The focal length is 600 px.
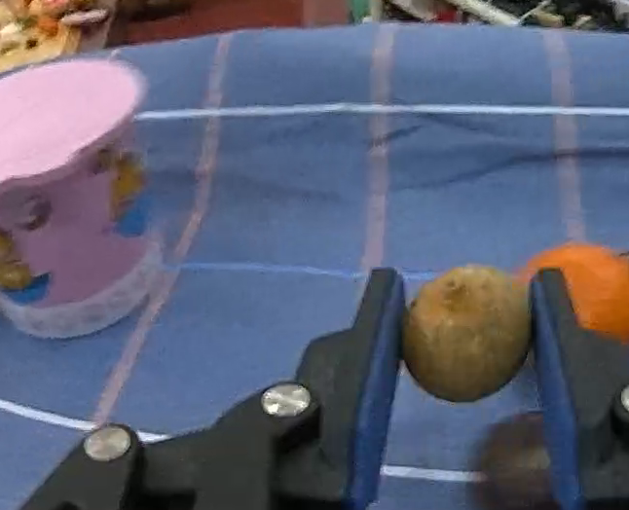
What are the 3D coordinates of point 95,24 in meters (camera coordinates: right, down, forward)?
(-0.692, -0.643, 1.625)

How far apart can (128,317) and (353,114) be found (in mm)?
146

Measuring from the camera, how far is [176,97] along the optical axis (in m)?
0.318

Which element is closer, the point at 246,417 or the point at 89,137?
the point at 246,417

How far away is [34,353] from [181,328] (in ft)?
0.219

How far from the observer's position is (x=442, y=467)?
17.8cm

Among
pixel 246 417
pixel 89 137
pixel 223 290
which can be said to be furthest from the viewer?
pixel 223 290

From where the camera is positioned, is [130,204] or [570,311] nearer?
[570,311]

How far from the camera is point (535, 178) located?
265mm

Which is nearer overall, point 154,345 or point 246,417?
point 246,417

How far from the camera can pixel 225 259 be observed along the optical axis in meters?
0.267

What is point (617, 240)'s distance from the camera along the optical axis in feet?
0.800

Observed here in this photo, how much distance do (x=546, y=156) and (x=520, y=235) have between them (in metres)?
0.044

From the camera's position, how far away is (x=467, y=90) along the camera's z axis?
27.7cm

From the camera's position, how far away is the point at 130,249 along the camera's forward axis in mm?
236

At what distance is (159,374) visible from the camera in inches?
8.61

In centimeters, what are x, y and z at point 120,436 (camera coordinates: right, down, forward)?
(-2.8, 2.6, 7.9)

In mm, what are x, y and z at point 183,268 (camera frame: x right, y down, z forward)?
(-59, 7, 266)

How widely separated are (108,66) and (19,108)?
46mm

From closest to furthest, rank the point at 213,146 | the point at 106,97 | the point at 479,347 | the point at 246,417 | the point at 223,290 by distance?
1. the point at 246,417
2. the point at 479,347
3. the point at 106,97
4. the point at 223,290
5. the point at 213,146

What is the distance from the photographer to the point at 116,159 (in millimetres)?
213

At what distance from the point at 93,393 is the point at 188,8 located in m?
3.209

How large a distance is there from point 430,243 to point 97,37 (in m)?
1.562
